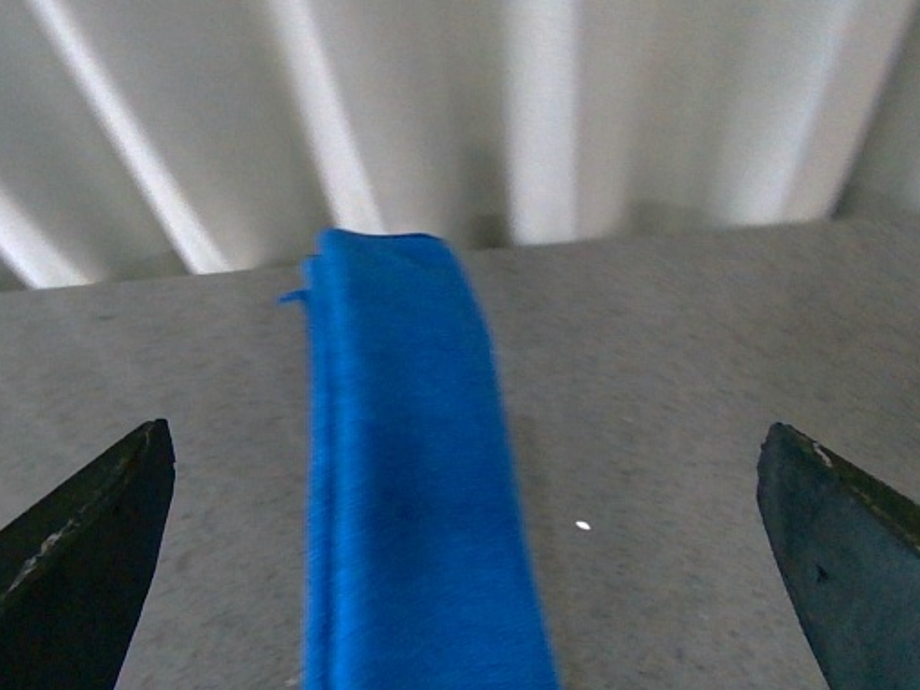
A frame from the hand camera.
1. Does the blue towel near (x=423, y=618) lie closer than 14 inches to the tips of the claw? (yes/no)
Yes
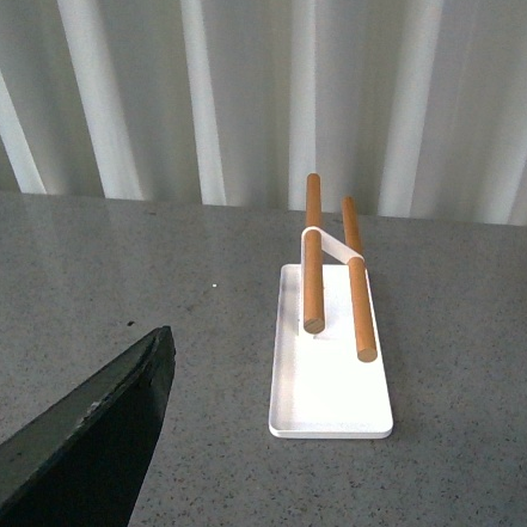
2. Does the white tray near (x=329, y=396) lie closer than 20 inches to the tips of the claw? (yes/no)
Yes
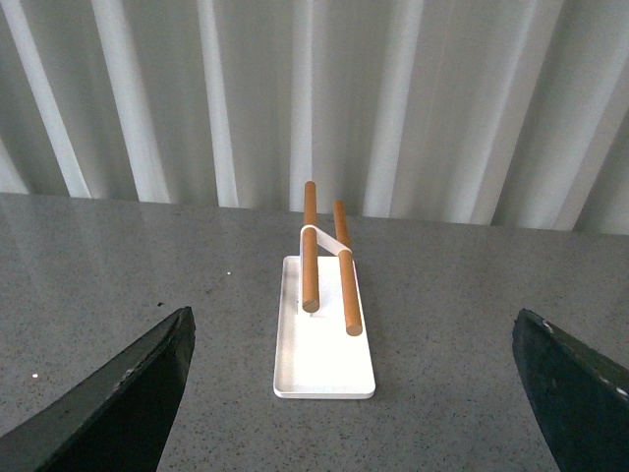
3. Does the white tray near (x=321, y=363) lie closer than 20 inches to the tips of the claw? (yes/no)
Yes
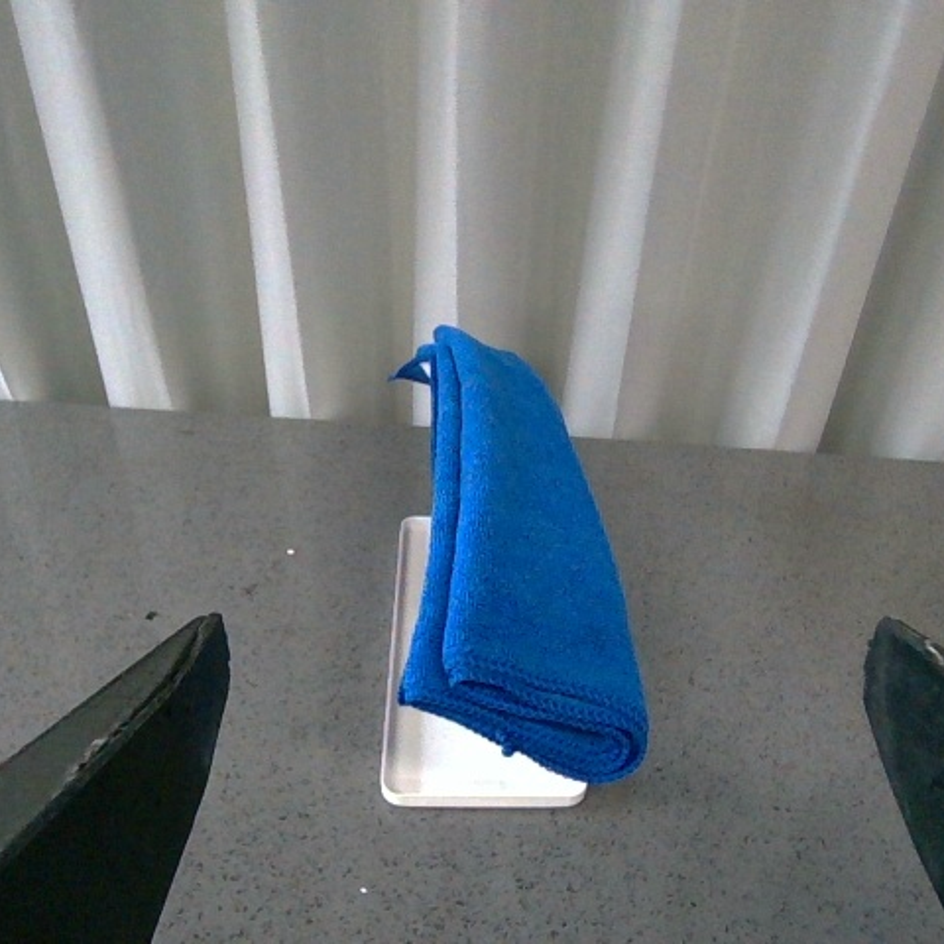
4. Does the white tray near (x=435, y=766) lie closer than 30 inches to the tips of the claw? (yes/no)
Yes
